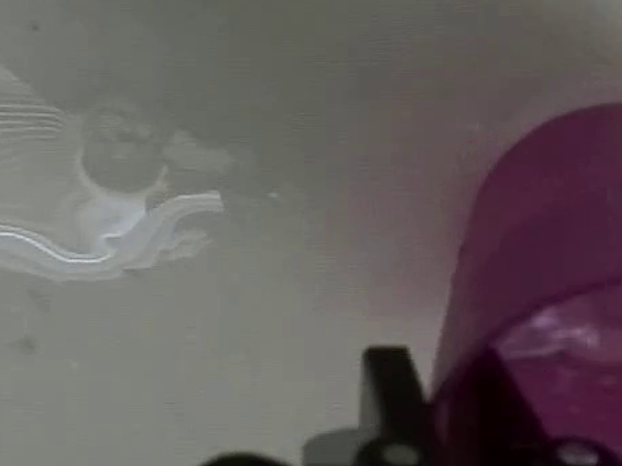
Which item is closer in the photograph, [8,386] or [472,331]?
[472,331]

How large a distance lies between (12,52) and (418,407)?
103 millimetres

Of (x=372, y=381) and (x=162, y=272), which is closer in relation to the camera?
(x=372, y=381)

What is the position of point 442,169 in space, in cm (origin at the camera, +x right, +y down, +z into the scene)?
(2.8, -1.3, 21.7)

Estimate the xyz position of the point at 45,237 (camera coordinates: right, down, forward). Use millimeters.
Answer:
(-56, 1, 204)

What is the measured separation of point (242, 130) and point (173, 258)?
0.032 m

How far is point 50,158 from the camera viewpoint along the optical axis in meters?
0.198

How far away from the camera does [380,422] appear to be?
5.61 inches

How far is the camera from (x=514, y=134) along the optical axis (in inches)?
8.55

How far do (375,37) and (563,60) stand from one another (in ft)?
0.134

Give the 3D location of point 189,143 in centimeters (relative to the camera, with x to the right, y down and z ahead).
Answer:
(-2.5, -1.8, 20.3)

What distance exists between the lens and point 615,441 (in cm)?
19.3

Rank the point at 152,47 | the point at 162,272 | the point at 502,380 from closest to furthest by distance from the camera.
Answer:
the point at 502,380
the point at 152,47
the point at 162,272

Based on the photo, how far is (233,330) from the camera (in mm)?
223

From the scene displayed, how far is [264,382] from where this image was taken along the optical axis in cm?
23.0

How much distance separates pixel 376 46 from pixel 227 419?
0.093m

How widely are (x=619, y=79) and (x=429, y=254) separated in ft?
0.177

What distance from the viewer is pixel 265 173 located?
0.686 feet

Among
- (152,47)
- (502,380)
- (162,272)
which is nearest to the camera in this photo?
(502,380)

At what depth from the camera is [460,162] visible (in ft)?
0.713

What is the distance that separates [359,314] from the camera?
0.747 ft

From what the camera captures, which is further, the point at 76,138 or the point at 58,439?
the point at 58,439
